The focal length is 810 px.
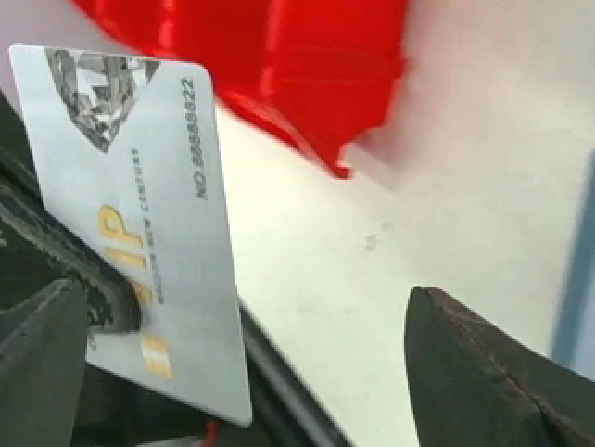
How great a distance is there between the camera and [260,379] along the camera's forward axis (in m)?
0.52

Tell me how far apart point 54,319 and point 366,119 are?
0.29 meters

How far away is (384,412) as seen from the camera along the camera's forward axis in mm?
422

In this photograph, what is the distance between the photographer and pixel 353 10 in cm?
36.5

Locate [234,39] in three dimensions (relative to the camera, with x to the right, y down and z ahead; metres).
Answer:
(-0.037, -0.105, 0.458)

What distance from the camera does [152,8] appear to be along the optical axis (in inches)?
22.08

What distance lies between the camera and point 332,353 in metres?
0.46

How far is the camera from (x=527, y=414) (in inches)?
3.41

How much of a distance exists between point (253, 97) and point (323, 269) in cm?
10.6

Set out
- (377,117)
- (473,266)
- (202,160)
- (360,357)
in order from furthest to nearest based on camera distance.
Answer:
(360,357), (377,117), (473,266), (202,160)

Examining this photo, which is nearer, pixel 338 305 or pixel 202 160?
pixel 202 160

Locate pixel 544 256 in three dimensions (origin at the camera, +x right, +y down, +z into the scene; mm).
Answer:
(98, 13, 328)

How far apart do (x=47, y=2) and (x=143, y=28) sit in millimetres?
164

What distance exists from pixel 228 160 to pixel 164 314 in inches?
15.21

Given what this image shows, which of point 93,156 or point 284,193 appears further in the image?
point 284,193

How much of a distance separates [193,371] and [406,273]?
230 mm

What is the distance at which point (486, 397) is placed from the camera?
9.9 centimetres

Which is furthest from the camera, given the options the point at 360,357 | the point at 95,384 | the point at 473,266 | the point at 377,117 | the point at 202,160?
the point at 95,384

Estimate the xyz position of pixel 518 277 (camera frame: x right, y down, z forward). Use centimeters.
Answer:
(9.1, 2.2, 34.0)

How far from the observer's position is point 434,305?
0.13 metres

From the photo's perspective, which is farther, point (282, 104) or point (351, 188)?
point (351, 188)

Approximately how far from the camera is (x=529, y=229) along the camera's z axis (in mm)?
333

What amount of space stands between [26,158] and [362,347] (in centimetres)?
27.2
